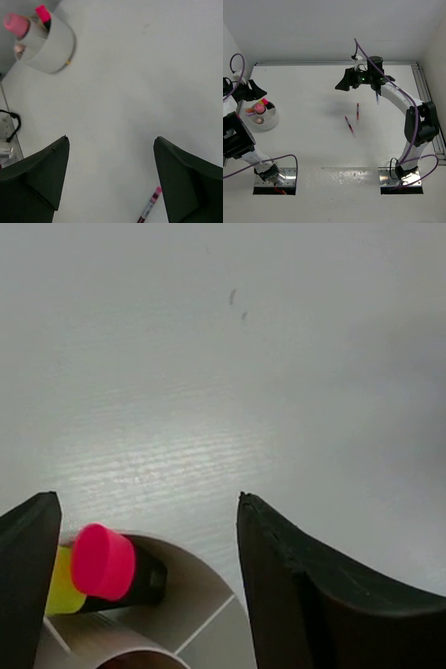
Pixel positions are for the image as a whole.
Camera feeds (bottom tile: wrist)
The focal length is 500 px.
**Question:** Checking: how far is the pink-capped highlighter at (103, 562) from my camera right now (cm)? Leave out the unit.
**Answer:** 17.9

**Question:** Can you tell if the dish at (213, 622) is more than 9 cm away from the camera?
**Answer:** Yes

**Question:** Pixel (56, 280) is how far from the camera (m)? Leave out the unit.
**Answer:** 0.308

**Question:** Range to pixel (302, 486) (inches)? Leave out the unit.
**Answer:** 15.1

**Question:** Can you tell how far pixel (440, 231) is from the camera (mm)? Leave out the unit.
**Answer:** 516

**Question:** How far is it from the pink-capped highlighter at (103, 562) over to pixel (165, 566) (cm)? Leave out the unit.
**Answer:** 6.7

